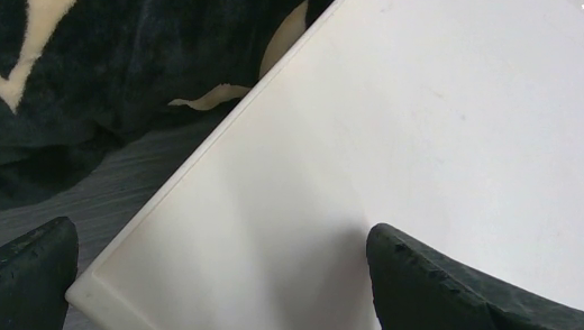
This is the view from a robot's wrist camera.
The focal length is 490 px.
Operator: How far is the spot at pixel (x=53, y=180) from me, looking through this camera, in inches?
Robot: Around 13.3in
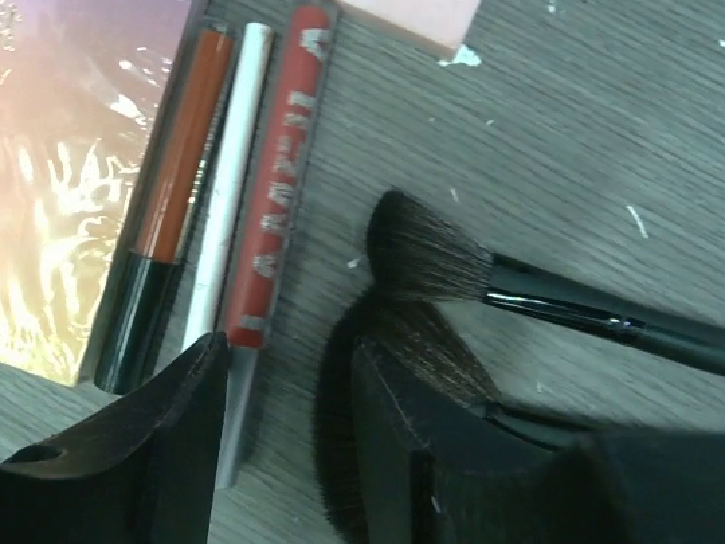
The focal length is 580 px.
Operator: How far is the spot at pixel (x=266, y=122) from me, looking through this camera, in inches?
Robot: Around 6.3in
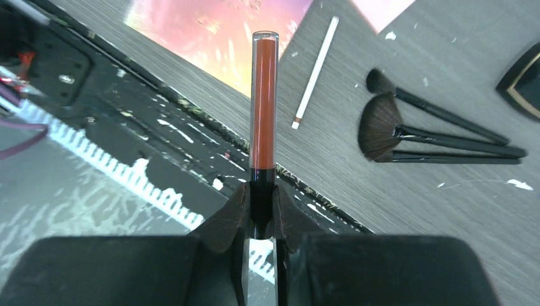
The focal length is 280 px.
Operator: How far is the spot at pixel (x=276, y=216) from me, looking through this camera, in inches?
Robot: Around 3.9in
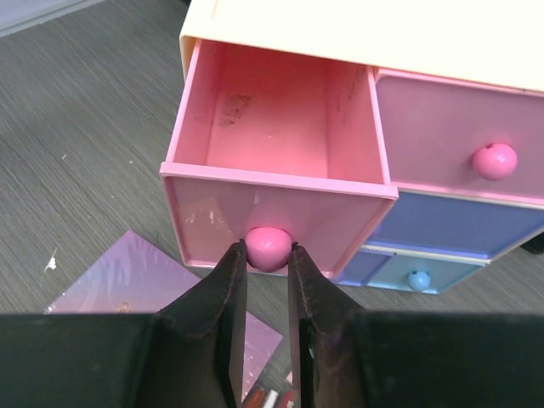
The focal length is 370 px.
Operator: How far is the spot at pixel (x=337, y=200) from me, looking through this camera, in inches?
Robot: Around 4.6in
